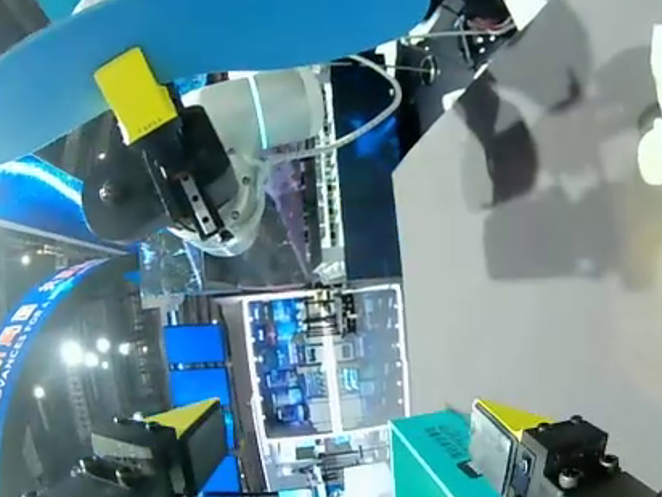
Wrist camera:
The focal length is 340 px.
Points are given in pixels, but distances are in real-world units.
**I want to know how far point <551, 166> is from point <453, 348>.**
I get 42.2 centimetres.

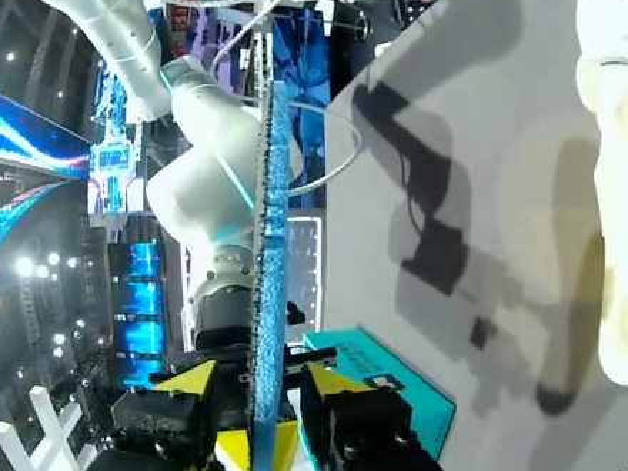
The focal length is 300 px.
**I want to know how far point <80, 106> is from point <458, 140>.**
I get 679.2 centimetres.

